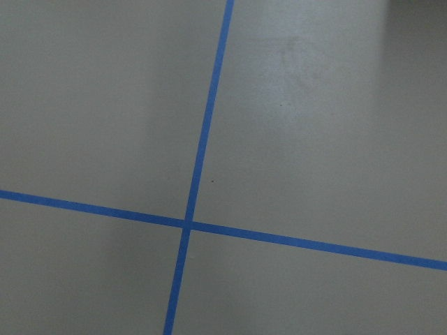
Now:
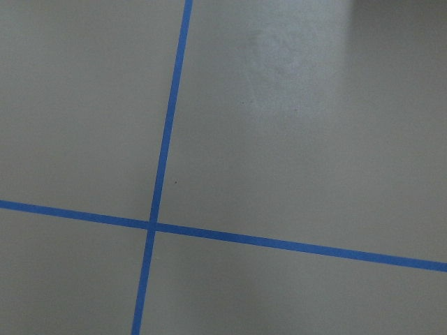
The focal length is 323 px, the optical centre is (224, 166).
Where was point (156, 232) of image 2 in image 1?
[192, 231]
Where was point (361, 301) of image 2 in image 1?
[396, 303]
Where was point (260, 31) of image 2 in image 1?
[298, 37]
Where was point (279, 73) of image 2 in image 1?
[317, 78]
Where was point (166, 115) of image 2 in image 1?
[204, 114]
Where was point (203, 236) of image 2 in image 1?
[240, 236]
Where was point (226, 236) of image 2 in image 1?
[263, 237]
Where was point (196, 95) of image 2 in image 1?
[235, 96]
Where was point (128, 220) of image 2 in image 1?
[163, 218]
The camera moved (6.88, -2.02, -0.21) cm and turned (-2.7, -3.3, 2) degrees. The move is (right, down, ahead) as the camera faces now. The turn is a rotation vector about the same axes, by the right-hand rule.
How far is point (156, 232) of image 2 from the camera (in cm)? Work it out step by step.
In image 1: (192, 231)
Lens distortion: small
Corrected for the turn = (192, 231) rotated by (2.7, 3.3, -2) degrees = (213, 216)
Disparity in x = 213 − 156 = 57 px
Pixels from centre = 213 − 224 = -11 px
Depth = (focal length × move right − pixels from centre × move ahead) / disparity = (323 × 6.88 − (-11) × (-0.21)) / 57 = (2222.24 − 2.31) / 57 = 2219.93 / 57 = 38.9 cm
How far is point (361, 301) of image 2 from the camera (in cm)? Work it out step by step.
In image 1: (396, 303)
Lens distortion: small
Corrected for the turn = (396, 303) rotated by (2.7, 3.3, -2) degrees = (422, 283)
Disparity in x = 422 − 361 = 61 px
Pixels from centre = 422 − 224 = 198 px
Depth = (focal length × move right − pixels from centre × move ahead) / disparity = (323 × 6.88 − 198 × (-0.21)) / 61 = (2222.24 − (-41.58)) / 61 = 2263.82 / 61 = 37.1 cm
